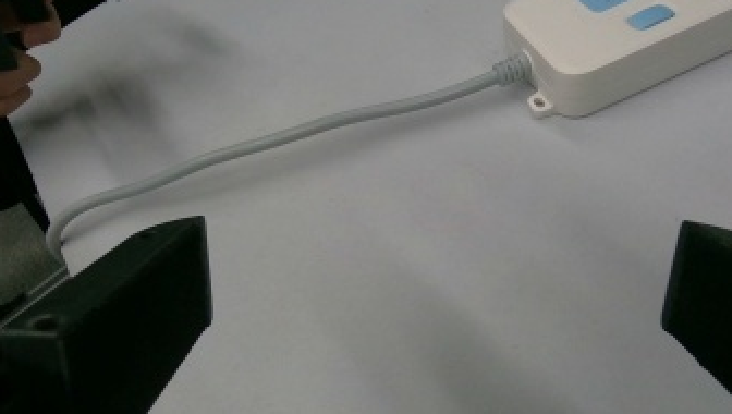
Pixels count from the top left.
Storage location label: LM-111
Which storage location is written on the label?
The storage location is LM-111.
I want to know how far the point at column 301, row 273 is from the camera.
Close to 8.8 inches.
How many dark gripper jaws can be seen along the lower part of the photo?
Two dark gripper jaws can be seen.
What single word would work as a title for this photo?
Cable
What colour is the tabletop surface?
The surface is a pale greyish white.
